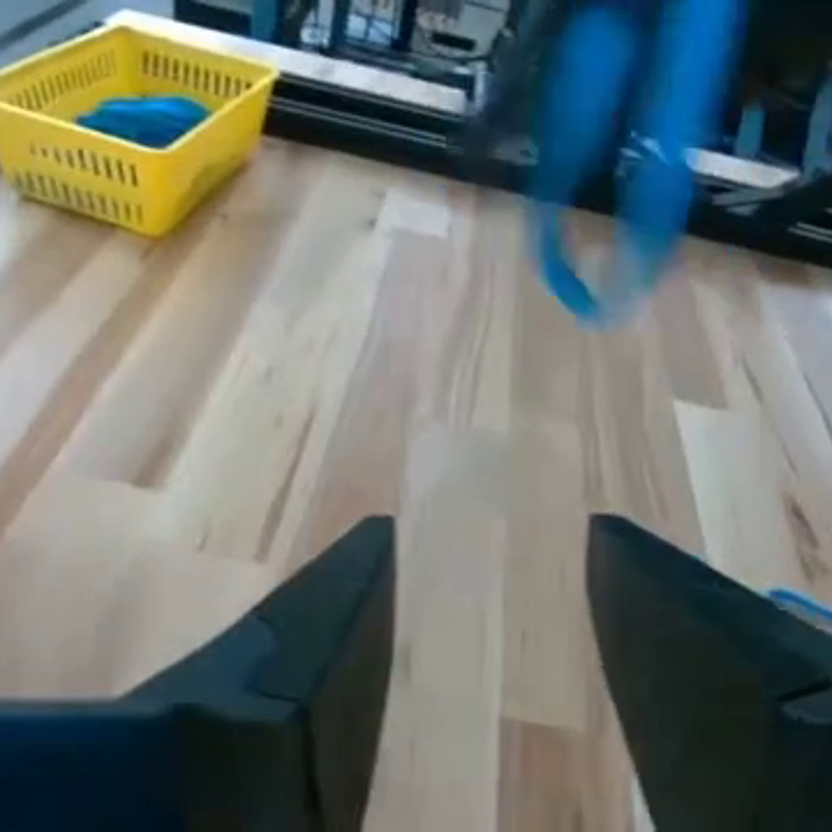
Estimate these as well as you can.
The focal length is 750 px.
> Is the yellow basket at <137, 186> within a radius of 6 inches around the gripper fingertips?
no
